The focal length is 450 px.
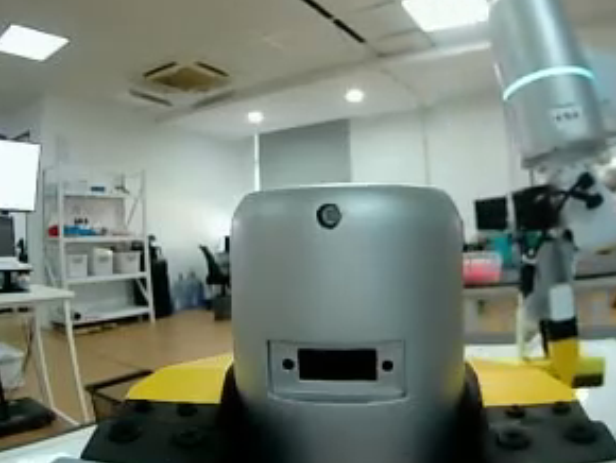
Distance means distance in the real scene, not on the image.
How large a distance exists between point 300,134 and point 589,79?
5.484m

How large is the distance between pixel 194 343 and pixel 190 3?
2854 mm

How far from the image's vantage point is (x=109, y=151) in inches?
192.72

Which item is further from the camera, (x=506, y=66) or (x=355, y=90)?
(x=355, y=90)

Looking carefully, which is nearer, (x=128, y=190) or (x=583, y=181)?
(x=583, y=181)

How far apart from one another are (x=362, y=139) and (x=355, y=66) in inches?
50.19

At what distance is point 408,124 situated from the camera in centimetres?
512.0

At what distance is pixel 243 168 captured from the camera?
6226mm

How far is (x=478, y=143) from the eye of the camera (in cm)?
477.7

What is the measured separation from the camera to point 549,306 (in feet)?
1.155

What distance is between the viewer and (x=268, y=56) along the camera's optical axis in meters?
3.983

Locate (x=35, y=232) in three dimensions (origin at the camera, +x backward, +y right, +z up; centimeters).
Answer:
(-437.1, -305.1, -11.5)

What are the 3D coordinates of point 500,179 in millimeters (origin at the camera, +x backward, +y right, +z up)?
(-4689, 2143, 549)

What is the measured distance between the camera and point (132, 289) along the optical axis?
506.6cm

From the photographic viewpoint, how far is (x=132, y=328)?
4486 mm

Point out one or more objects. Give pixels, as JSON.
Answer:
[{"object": "probe", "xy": [345, 374]}]

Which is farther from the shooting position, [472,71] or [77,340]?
[472,71]

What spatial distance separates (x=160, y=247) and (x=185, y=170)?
3.411ft
